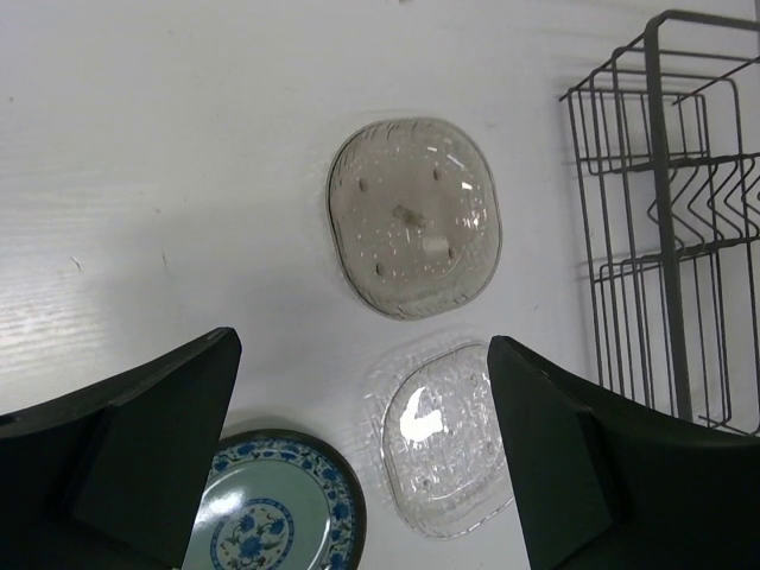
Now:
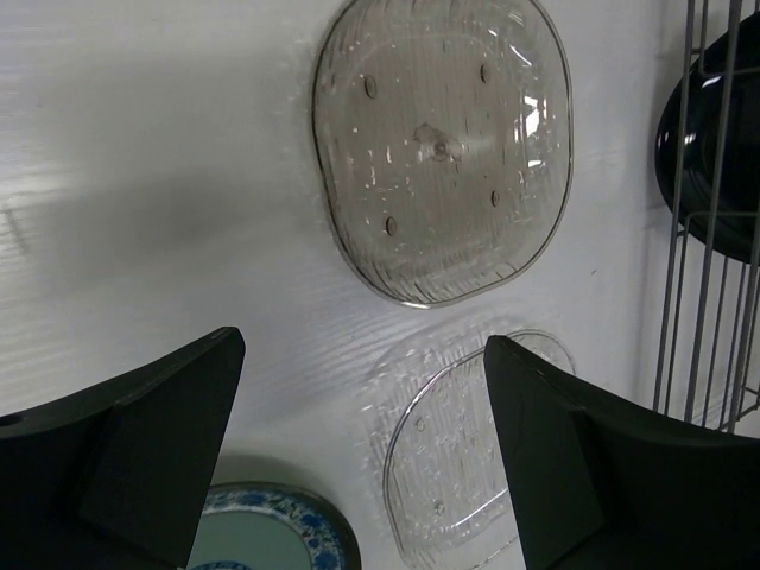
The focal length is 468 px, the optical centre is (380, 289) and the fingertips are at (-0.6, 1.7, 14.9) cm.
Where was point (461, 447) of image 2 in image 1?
[441, 435]
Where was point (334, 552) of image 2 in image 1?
[346, 503]
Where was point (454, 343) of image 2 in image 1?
[430, 353]
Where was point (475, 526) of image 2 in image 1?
[457, 502]
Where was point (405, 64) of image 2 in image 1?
[384, 171]
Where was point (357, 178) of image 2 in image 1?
[357, 239]
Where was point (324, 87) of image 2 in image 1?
[335, 186]
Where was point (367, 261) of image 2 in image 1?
[365, 291]
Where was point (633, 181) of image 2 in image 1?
[554, 245]
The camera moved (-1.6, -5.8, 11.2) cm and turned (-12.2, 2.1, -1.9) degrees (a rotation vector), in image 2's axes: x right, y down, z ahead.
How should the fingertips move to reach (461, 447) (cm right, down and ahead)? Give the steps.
Same point in image 1: (441, 435)
Lens distortion: small
Without the rotation = (441, 435) rotated by (12.2, -2.1, 1.9) degrees = (418, 332)
Parallax in y = 332 - 447 = -115 px
Pixels from centre = 332 - 289 = 43 px
Depth = (focal length × move down - pixels from centre × move ahead) / parallax = (468 × (-5.8) - 43 × 11.2) / (-115) = (-2714.4 - 481.6) / (-115) = -3196 / (-115) = 27.8 cm
Right of the camera = (x - centre x) × depth / focal length = (461 - 380) × 27.8 / 468 = 4.8 cm
Down from the camera = (y - centre y) × depth / focal length = (447 - 289) × 27.8 / 468 = 9.4 cm
Offset = (right, down, depth) - fingertips = (4.8, 9.4, 27.8) - (-0.6, 1.7, 14.9) = (5.4, 7.7, 12.9) cm
Between the fingers? no
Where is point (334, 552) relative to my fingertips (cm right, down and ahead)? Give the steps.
Same point in image 1: (346, 503)
Lens distortion: small
Without the rotation = (346, 503) rotated by (12.2, -2.1, 1.9) degrees = (327, 391)
Parallax in y = 391 - 552 = -161 px
Pixels from centre = 391 - 289 = 102 px
Depth = (focal length × move down - pixels from centre × move ahead) / parallax = (468 × (-5.8) - 102 × 11.2) / (-161) = (-2714.4 - 1142.4) / (-161) = -3856.8 / (-161) = 24.0 cm
Right of the camera ≈ -2.4 cm
Down from the camera ≈ 13.7 cm
Offset = (right, down, depth) - fingertips = (-2.4, 13.7, 24.0) - (-0.6, 1.7, 14.9) = (-1.8, 12.0, 9.1) cm
Between the fingers? no
